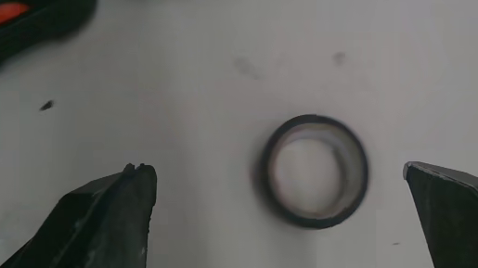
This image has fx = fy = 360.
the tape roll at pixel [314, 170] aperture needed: 5 centimetres
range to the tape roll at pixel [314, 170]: 17 centimetres
